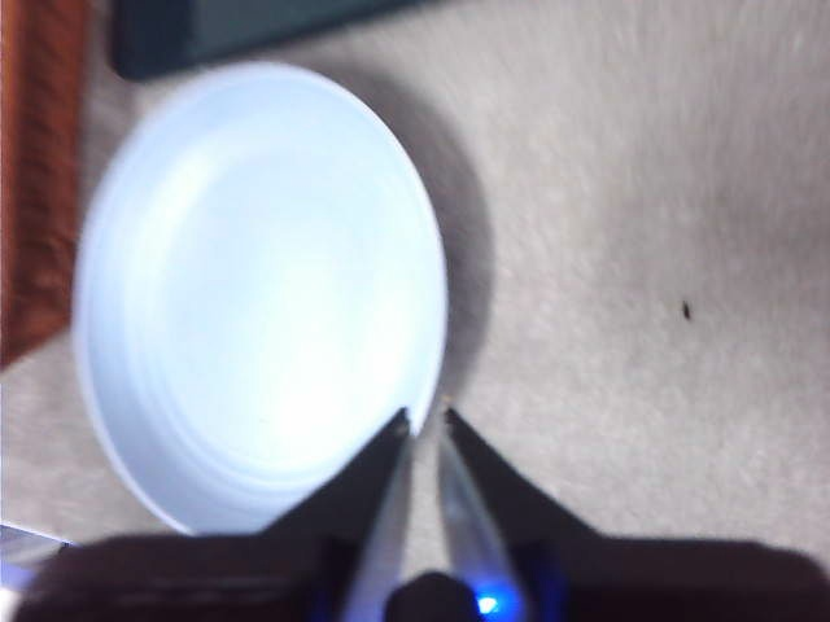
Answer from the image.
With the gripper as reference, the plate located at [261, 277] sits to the left.
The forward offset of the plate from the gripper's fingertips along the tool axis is 14.8 cm.
